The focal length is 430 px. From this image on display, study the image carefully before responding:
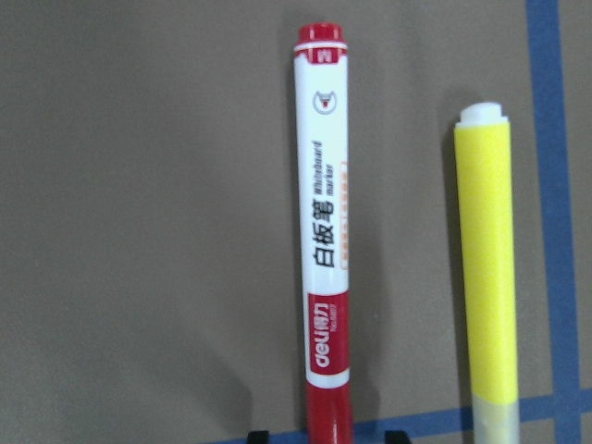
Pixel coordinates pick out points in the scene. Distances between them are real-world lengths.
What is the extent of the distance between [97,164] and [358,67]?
90 millimetres

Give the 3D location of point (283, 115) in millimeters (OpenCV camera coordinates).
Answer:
(-4, -35, 138)

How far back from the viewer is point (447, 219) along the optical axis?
5.73 inches

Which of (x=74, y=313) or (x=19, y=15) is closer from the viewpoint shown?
(x=19, y=15)

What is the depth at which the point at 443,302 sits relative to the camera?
15.2 cm

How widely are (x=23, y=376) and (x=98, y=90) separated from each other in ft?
0.353

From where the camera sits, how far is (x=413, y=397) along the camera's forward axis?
159mm

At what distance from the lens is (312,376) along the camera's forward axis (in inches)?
5.64

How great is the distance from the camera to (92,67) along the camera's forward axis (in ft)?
0.444

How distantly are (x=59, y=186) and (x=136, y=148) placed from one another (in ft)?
0.097

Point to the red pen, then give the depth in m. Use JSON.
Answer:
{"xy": [323, 232], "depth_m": 0.131}

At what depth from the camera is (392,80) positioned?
0.447ft

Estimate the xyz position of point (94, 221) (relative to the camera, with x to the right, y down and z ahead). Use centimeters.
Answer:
(-6.8, -0.1, 14.6)

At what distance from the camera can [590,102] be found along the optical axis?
138 millimetres

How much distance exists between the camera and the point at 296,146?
14.0 centimetres

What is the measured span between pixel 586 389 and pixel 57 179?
0.204 metres

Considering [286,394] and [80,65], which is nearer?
[80,65]
